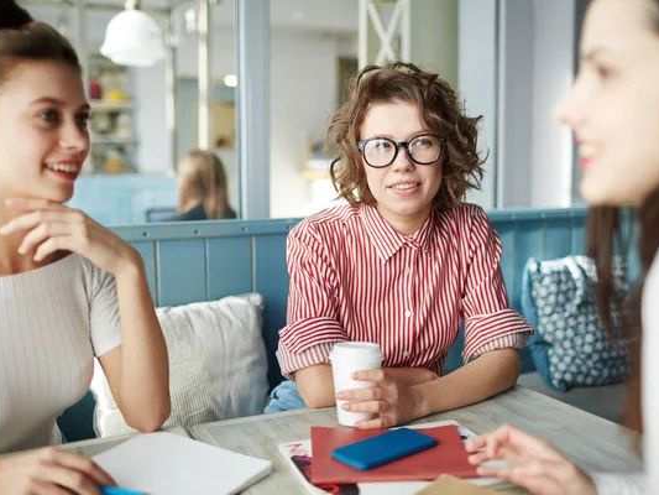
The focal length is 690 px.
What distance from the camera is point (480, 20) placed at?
9.93 ft

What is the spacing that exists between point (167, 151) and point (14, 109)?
6.61m

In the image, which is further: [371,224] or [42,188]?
[371,224]

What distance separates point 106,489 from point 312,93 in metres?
6.53

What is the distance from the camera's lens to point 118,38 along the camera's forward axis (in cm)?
335

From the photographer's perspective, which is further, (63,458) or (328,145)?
(328,145)

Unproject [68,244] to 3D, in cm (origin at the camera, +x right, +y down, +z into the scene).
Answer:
(-40, 0, 105)

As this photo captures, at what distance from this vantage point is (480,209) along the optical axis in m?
1.71

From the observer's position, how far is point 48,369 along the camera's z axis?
1.14m

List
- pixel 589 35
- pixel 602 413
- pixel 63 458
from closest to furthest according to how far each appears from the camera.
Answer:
pixel 589 35 < pixel 63 458 < pixel 602 413

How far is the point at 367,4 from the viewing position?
10.4 feet

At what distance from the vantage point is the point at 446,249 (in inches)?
62.7

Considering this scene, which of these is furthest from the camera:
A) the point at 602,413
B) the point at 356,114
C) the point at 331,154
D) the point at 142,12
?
the point at 142,12

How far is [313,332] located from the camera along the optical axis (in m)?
1.39

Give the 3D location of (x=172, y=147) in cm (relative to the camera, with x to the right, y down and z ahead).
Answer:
(-168, -106, 736)

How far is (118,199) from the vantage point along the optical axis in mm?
3669

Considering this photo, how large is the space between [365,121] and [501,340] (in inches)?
22.4

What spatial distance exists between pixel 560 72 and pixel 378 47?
0.84 metres

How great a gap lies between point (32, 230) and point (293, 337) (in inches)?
22.2

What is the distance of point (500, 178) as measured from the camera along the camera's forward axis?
3.02m

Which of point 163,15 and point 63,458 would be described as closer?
point 63,458

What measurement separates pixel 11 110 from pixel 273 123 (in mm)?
1460

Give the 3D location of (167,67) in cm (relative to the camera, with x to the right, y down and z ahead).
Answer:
(-168, -187, 715)
